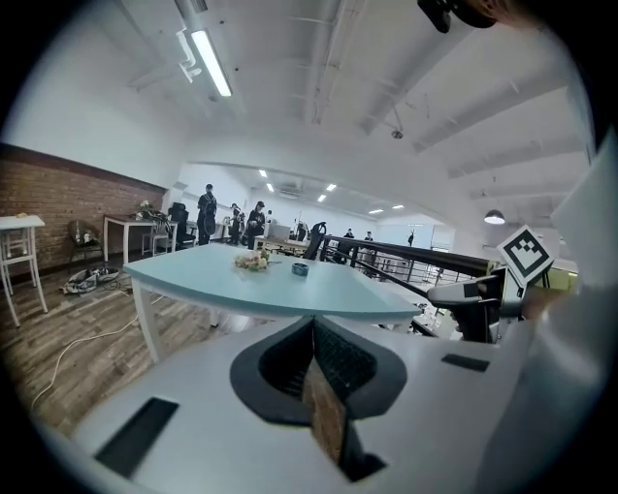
Judging by depth only, is the tape at pixel <300, 269> nearer to the viewer than the spot at <413, 177>? Answer: Yes
Judging by depth only, is the spot at <398, 299> nearer to the viewer than the spot at <237, 127>? Answer: Yes
Judging by depth only, is the spot at <251, 140> nearer to the viewer than the spot at <442, 208>? Answer: Yes
So how far is the spot at <398, 299> from the tape at pixel <300, 269>? Roughly is fine. Answer: About 0.5 meters
